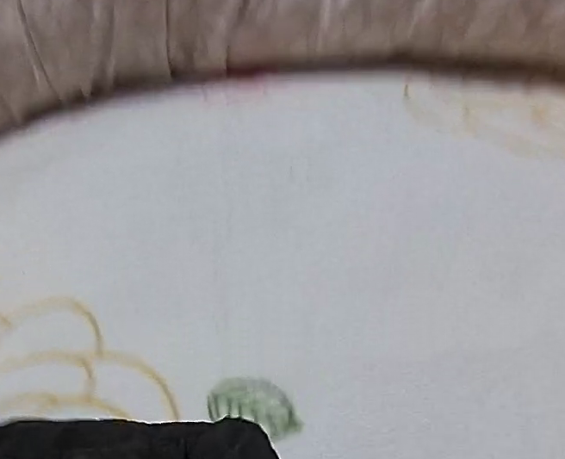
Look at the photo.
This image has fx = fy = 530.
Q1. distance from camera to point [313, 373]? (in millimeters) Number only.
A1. 211

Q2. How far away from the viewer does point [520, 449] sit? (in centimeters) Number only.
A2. 17.2

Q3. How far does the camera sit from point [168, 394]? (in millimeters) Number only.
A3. 214

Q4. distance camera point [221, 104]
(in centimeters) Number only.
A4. 39.3

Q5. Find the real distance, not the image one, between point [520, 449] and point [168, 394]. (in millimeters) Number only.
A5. 146

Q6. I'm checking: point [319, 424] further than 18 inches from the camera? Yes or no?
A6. no

